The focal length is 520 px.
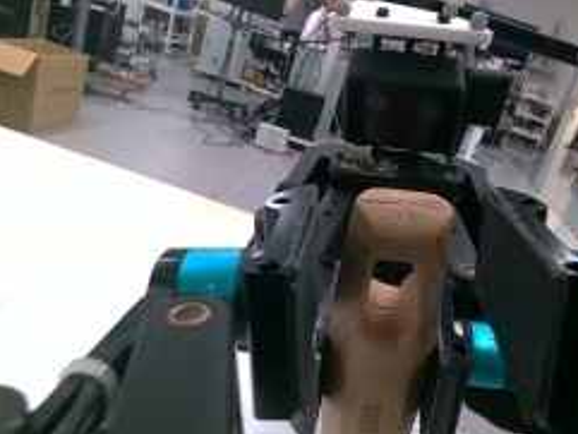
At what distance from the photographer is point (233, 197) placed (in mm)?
2445

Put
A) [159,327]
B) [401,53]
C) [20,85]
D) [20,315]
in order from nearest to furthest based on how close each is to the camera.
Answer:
[159,327]
[401,53]
[20,315]
[20,85]

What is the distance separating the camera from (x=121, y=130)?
2888mm

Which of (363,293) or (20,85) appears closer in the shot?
(363,293)

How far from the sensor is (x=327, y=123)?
139.53 inches

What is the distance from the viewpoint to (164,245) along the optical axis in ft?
1.77

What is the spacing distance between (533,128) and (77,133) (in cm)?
383.5

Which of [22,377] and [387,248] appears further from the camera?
[22,377]

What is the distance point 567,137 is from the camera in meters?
4.58

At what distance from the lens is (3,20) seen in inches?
126.58

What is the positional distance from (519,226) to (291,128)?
3.48m

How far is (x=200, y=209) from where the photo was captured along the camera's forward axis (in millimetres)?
643

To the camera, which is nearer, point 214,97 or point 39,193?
point 39,193

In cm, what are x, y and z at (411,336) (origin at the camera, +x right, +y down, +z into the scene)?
(2.8, 2.8, 11.8)

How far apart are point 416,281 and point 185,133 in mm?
3159

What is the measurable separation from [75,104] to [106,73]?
3.301ft

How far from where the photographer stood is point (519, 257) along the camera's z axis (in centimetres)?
8.1

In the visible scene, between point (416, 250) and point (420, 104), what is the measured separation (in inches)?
2.73

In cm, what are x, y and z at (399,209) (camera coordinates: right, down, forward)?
(2.6, -0.2, 12.2)

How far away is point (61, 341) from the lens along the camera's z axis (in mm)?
373

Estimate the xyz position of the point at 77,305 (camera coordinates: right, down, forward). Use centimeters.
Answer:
(-15.6, 6.6, 41.2)

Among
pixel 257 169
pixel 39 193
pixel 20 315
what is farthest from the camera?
pixel 257 169

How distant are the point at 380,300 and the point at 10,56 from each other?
2.65m
